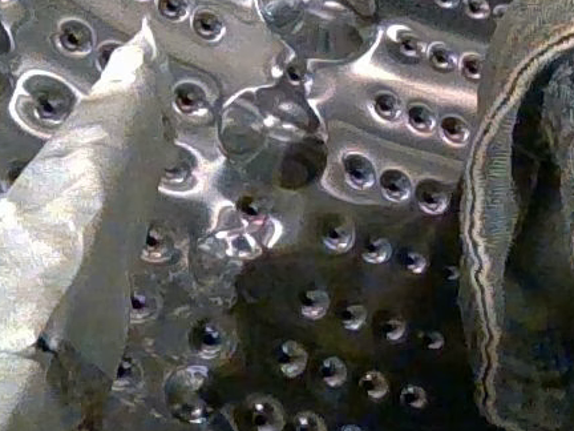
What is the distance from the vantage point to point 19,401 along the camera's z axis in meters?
0.076

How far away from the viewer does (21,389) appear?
0.077m

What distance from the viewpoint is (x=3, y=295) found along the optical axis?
0.086m

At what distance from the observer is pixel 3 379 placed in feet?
0.255
